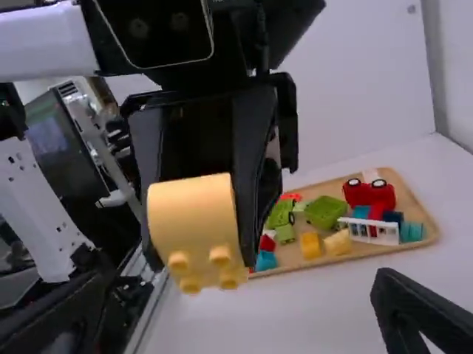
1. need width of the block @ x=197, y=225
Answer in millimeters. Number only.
31
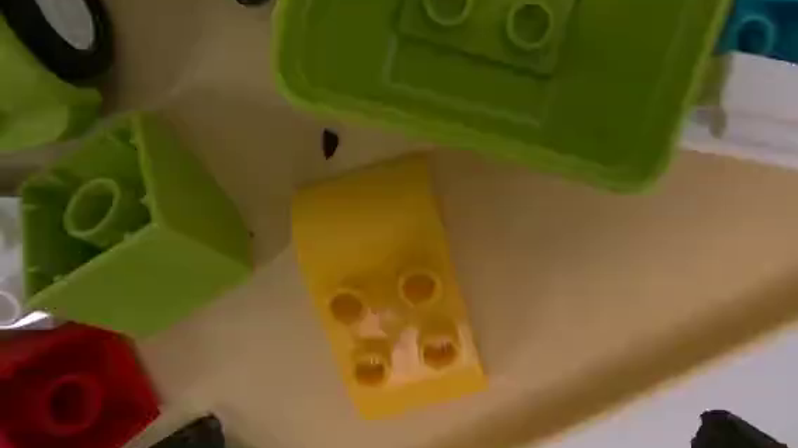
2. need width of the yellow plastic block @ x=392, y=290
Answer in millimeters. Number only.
31
